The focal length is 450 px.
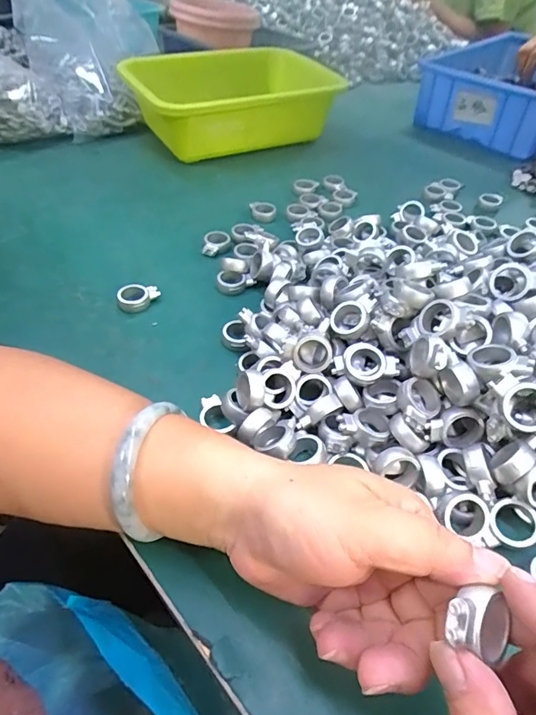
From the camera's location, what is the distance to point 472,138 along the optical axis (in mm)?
656

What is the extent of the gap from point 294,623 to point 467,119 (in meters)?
0.69

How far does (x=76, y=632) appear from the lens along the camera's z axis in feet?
1.20

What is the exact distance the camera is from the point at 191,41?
0.76 meters

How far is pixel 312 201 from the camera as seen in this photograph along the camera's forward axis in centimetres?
50.0

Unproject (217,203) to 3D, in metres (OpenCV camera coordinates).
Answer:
(-0.056, -0.169, 0.497)

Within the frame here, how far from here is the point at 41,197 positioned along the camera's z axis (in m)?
0.50

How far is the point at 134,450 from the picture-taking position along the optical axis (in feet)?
0.69

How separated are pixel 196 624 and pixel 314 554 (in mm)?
88

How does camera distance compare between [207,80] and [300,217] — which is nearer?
[300,217]

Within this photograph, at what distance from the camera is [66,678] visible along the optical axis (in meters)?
0.39

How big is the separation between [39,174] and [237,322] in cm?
33.9

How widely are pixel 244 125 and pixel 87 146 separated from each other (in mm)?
207

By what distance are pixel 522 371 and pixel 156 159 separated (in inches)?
19.34

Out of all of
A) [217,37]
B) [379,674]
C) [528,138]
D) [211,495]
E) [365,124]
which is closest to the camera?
[379,674]

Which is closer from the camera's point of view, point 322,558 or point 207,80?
point 322,558

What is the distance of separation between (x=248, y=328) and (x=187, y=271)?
107 mm

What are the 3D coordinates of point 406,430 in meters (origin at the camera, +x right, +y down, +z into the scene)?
(0.083, 0.044, 0.271)

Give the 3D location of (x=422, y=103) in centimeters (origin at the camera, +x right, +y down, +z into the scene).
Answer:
(23.2, -38.0, 67.8)

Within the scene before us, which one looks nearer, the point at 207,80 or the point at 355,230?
the point at 355,230

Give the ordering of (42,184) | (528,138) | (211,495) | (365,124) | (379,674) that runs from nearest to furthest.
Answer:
1. (379,674)
2. (211,495)
3. (42,184)
4. (528,138)
5. (365,124)

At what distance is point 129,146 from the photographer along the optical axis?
590 mm

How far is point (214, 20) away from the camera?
72.7 centimetres
